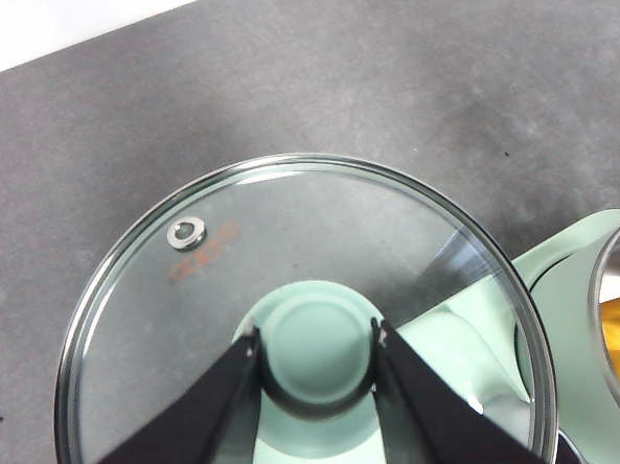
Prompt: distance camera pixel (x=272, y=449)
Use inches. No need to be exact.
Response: I'd estimate 5 inches.

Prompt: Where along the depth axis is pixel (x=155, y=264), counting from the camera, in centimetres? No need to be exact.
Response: Somewhere near 16 centimetres.

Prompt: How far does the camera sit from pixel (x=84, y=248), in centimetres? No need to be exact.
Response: It's 38 centimetres away.

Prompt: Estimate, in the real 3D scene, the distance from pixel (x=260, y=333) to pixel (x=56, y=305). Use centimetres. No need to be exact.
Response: Around 31 centimetres.

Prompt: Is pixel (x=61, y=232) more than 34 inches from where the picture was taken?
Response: Nope

